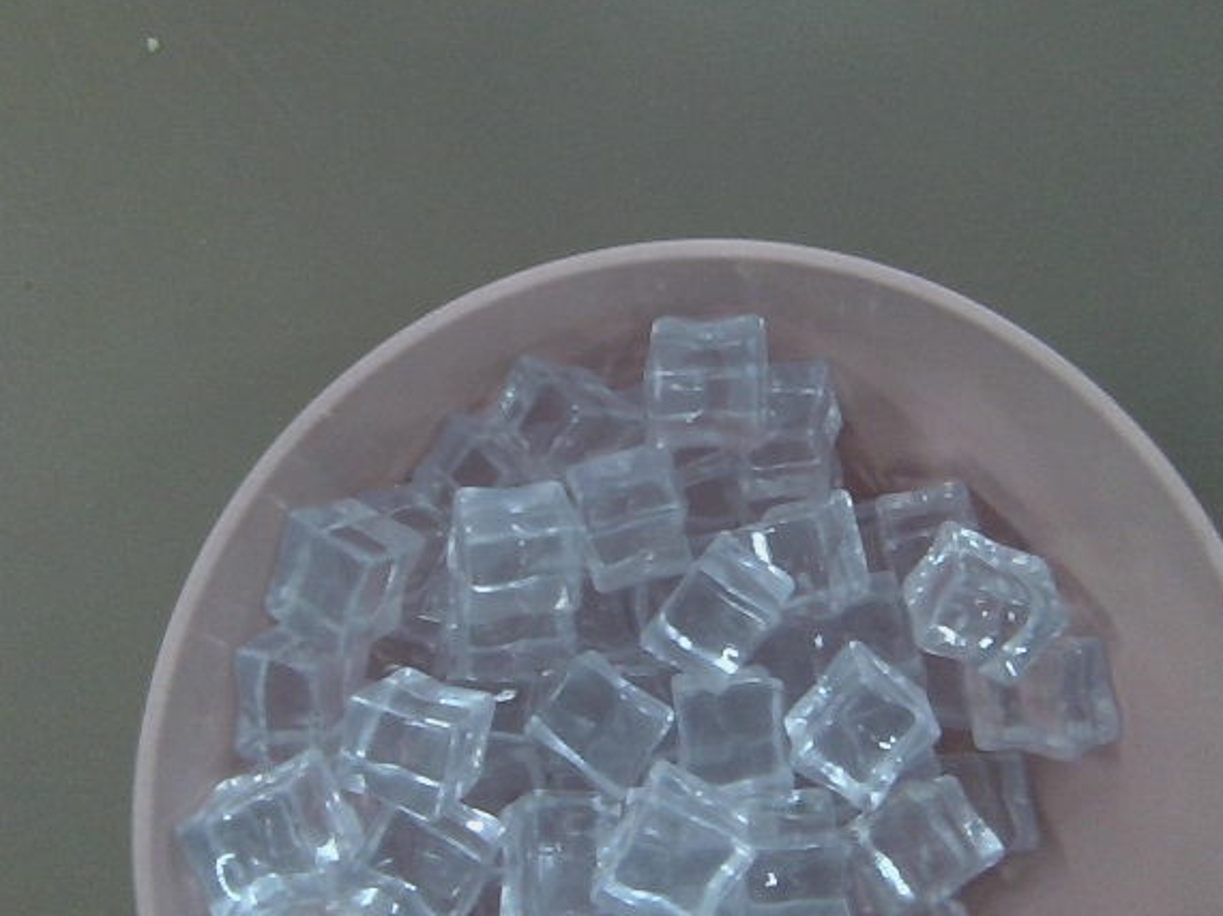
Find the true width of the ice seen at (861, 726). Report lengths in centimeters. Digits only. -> 2.5
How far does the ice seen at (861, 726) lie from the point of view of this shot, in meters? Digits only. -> 0.208
